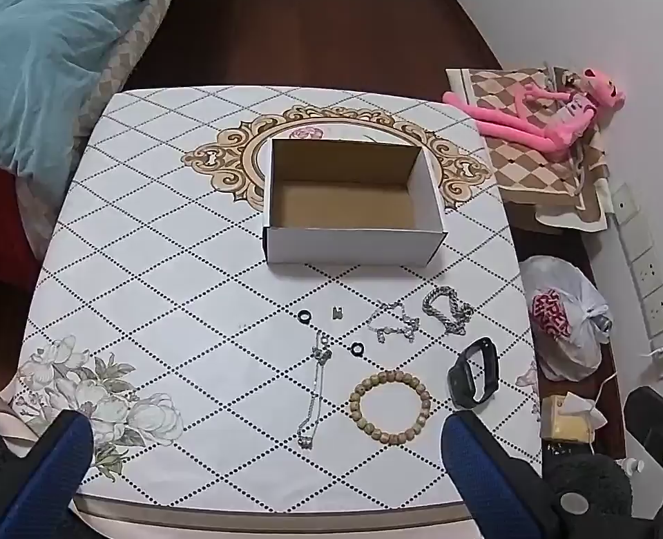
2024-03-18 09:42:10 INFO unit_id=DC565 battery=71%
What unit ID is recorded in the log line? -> The unit ID is DC565.
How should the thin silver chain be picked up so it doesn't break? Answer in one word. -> Gently
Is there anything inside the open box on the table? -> No, the open box looks empty.
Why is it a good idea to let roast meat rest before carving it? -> Resting lets the juices settle back through the meat, so less runs out when it is cut.
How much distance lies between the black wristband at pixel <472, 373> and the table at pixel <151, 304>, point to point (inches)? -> About 13.6 inches.
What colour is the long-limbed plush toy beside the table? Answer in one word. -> Pink
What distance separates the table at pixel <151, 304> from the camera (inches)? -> About 16.3 inches.
